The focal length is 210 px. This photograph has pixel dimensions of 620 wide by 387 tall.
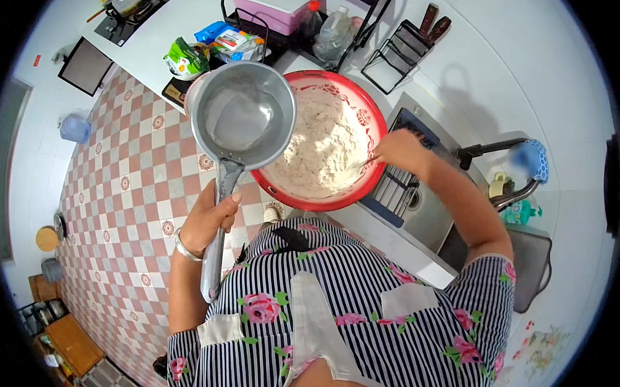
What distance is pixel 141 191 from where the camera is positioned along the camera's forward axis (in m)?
1.252

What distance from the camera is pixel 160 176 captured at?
50.68 inches

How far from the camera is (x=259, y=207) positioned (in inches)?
53.72

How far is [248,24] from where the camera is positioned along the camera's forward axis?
53.9 cm

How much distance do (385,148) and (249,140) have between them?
292mm

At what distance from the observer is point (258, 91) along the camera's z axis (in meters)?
0.388

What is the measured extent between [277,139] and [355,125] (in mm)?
266

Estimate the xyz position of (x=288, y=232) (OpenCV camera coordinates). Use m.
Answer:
(-0.043, 0.079, 0.407)

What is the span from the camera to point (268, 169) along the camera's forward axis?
522 millimetres

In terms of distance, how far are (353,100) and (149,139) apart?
5.420 ft

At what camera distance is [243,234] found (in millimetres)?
1337

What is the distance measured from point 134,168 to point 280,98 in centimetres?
213.9

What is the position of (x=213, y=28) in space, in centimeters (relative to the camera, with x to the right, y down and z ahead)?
(-28.6, -48.4, 40.9)

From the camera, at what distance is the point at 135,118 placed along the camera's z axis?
1.262 metres

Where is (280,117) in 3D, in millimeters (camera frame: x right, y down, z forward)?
(-60, -155, 395)

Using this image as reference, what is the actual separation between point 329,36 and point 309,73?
0.438 feet

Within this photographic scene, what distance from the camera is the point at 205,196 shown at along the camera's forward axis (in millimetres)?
286

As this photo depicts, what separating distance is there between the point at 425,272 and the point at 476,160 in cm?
52.3
